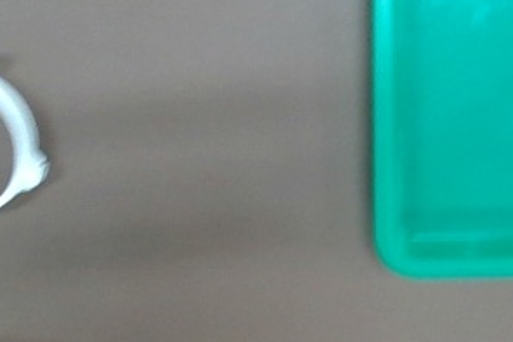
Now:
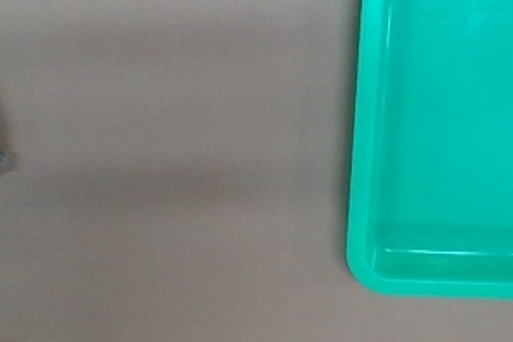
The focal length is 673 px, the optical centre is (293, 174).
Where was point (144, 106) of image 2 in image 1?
[177, 113]
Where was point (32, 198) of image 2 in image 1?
[76, 207]
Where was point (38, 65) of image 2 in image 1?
[78, 80]
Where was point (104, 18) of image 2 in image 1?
[137, 33]
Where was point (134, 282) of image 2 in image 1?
[174, 282]
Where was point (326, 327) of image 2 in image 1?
[360, 316]
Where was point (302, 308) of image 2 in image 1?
[336, 299]
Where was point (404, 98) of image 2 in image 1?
[419, 89]
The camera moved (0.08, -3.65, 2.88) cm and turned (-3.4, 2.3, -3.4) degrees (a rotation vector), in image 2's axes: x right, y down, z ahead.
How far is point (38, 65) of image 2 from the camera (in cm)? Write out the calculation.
Match in image 1: (78, 80)
Lens distortion: small
With the camera's turn undone = (78, 80) rotated by (3.4, -2.3, 3.4) degrees = (53, 24)
Disparity in y = 24 - 65 = -41 px
Pixels from centre = 24 - 174 = -150 px
Depth = (focal length · move down - pixels from centre · move ahead) / disparity = (673 · (-3.65) - (-150) · 2.88) / (-41) = (-2456.45 - (-432)) / (-41) = -2024.45 / (-41) = 49.4 cm
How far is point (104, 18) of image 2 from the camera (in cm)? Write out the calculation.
Match in image 1: (137, 33)
Lens distortion: small
With the camera's turn undone = (137, 33) rotated by (3.4, -2.3, 3.4) degrees = (116, -21)
Disparity in y = -21 - 18 = -39 px
Pixels from centre = -21 - 174 = -195 px
Depth = (focal length · move down - pixels from centre · move ahead) / disparity = (673 · (-3.65) - (-195) · 2.88) / (-39) = (-2456.45 - (-561.6)) / (-39) = -1894.85 / (-39) = 48.6 cm
